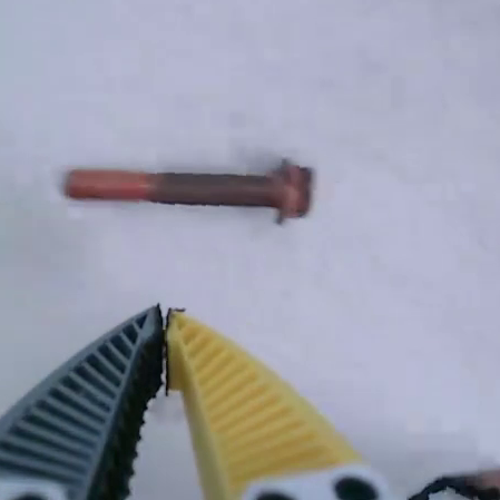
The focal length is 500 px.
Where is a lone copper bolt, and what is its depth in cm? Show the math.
Location: (187, 186)
Edge pixels: (82, 200), (312, 189)
Size in the image = sqrt((312 - 82)**2 + (200 - 189)**2) = 230 px
True size ~ 7.7 cm
Depth = focal length * true size / size in the image = 500 * 7.7 / 230 = 16.7 cm
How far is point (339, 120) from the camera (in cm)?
16.0
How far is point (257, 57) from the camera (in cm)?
15.1
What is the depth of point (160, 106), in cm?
15.6
